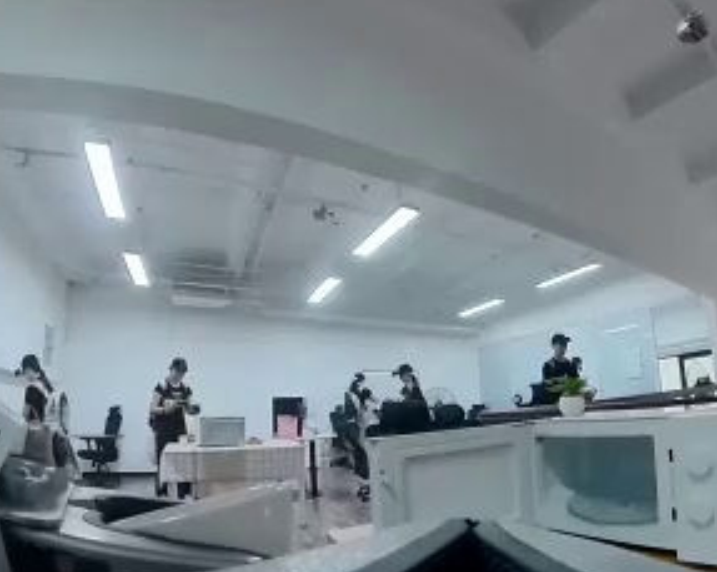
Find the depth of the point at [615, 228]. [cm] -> 230
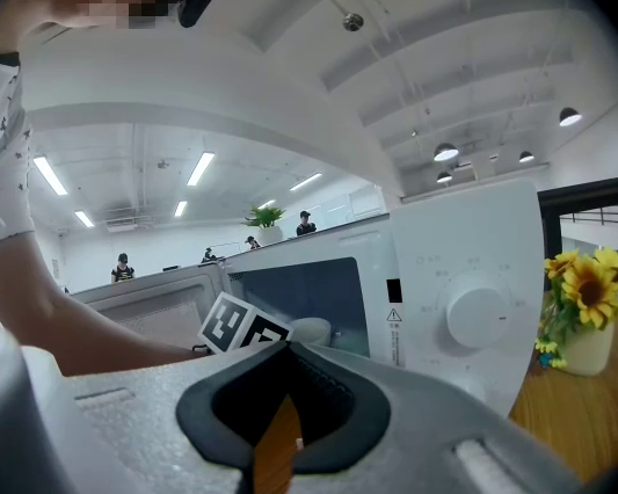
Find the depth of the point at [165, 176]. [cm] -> 314
